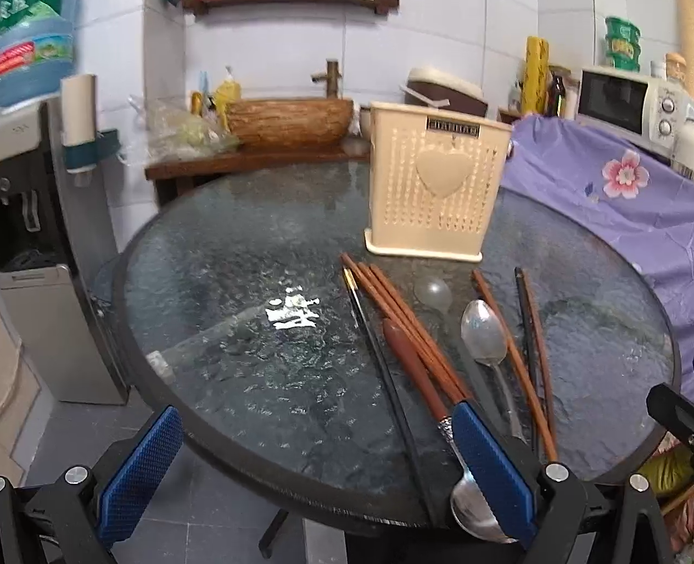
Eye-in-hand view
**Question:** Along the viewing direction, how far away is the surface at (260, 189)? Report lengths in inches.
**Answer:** 22.0 in.

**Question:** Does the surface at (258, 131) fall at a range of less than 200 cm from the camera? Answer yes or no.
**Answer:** Yes.

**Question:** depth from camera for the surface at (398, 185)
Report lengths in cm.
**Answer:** 32.4 cm.

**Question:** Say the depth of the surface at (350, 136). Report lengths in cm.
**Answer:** 111.3 cm.

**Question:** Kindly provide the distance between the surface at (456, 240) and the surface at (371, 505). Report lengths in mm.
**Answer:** 289 mm.

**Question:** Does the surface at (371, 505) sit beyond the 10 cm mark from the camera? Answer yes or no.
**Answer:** Yes.

